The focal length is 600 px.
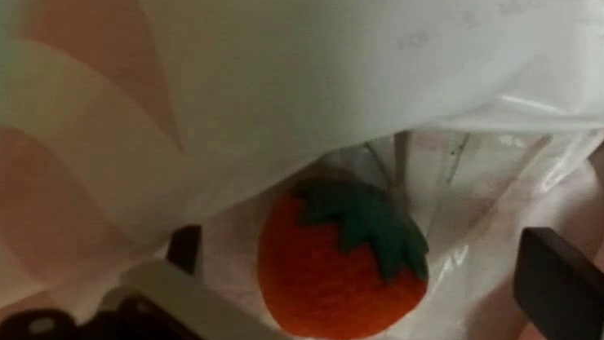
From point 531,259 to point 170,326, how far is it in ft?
0.331

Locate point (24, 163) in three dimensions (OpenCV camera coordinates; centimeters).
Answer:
(-7.2, -0.2, 14.9)

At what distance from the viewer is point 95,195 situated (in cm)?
14.9

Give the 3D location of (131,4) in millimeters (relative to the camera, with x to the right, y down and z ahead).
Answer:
(-41, -40, 141)

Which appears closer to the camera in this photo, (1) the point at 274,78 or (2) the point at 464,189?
(1) the point at 274,78

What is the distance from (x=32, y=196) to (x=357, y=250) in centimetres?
8.4

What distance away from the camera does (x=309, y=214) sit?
0.154m

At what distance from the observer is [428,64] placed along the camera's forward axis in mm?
139

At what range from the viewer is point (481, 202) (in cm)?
18.4

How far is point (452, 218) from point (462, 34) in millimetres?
65

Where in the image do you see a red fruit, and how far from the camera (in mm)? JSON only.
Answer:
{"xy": [333, 271], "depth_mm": 148}

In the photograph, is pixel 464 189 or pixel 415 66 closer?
pixel 415 66

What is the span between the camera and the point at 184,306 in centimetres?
10.8

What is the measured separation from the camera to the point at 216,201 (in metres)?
0.150

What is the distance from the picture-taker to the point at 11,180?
0.149 m

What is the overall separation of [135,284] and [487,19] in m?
0.097

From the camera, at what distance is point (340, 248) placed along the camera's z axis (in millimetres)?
149
